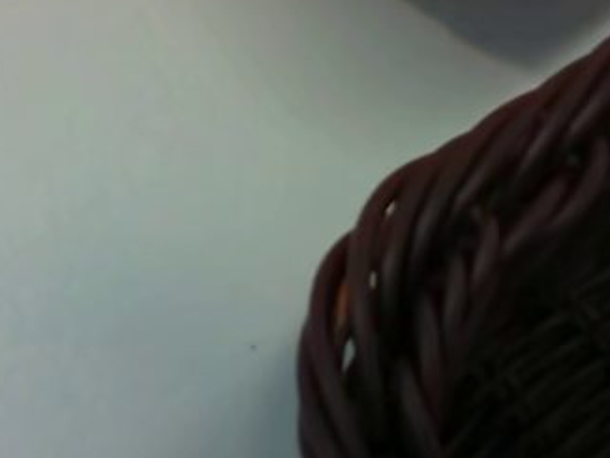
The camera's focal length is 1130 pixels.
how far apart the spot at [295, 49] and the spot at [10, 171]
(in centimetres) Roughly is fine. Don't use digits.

seven centimetres

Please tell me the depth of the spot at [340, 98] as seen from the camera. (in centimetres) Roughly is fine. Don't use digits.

twenty-six centimetres

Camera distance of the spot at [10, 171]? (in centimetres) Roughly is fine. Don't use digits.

twenty-five centimetres

